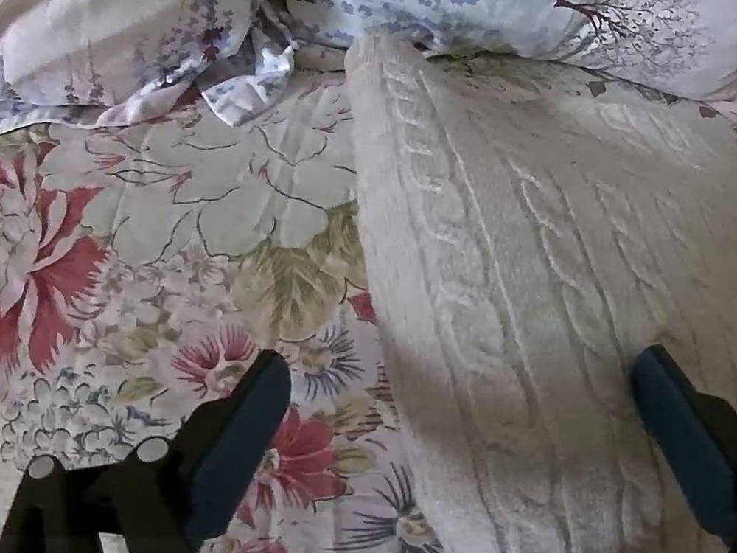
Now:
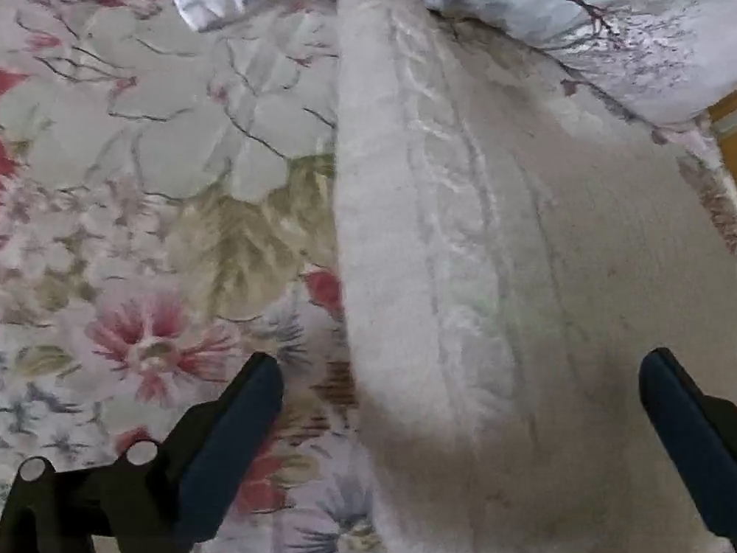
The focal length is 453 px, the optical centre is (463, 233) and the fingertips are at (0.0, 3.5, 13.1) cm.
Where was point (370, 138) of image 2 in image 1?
[372, 170]
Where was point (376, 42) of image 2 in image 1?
[371, 94]
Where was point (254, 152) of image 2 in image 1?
[296, 209]
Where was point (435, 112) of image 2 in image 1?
[421, 136]
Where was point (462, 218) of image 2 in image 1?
[445, 212]
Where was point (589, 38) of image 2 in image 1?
[594, 35]
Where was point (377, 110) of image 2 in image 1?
[375, 147]
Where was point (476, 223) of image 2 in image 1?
[457, 213]
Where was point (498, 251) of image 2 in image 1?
[482, 238]
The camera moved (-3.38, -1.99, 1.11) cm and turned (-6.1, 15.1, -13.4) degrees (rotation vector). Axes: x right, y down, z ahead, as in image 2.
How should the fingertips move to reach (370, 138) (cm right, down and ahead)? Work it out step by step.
In image 1: (372, 170)
Lens distortion: small
Corrected for the turn = (372, 170) rotated by (6.1, -15.1, 13.4) degrees = (261, 75)
Parallax in x = 261 - 370 = -109 px
Pixels from centre = 261 - 463 = -202 px
Depth = (focal length × move right - pixels from centre × move ahead) / parallax = (453 × (-3.38) - (-202) × 1.11) / (-109) = (-1531.14 - (-224.22)) / (-109) = -1306.92 / (-109) = 12.0 cm
Right of the camera = (x - centre x) × depth / focal length = (370 - 463) × 12.0 / 453 = -2.5 cm
Down from the camera = (y - centre y) × depth / focal length = (138 - 233) × 12.0 / 453 = -2.5 cm
From the fingertips = (right, down, depth) - fingertips = (-2.5, -2.5, 12.0) - (0.0, 3.5, 13.1) = (-2.5, -6.0, -1.1) cm
Between the fingers? no
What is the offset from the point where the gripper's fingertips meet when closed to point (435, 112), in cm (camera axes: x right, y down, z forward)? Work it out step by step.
In image 1: (421, 136)
Lens distortion: small
Corrected for the turn = (421, 136) rotated by (6.1, -15.1, 13.4) degrees = (325, 55)
Parallax in x = 325 - 435 = -110 px
Pixels from centre = 325 - 463 = -138 px
Depth = (focal length × move right - pixels from centre × move ahead) / parallax = (453 × (-3.38) - (-138) × 1.11) / (-110) = (-1531.14 - (-153.18)) / (-110) = -1377.96 / (-110) = 12.5 cm
Right of the camera = (x - centre x) × depth / focal length = (435 - 463) × 12.5 / 453 = -0.8 cm
Down from the camera = (y - centre y) × depth / focal length = (112 - 233) × 12.5 / 453 = -3.3 cm
From the fingertips = (right, down, depth) - fingertips = (-0.8, -3.3, 12.5) - (0.0, 3.5, 13.1) = (-0.8, -6.8, -0.6) cm
Between the fingers? no
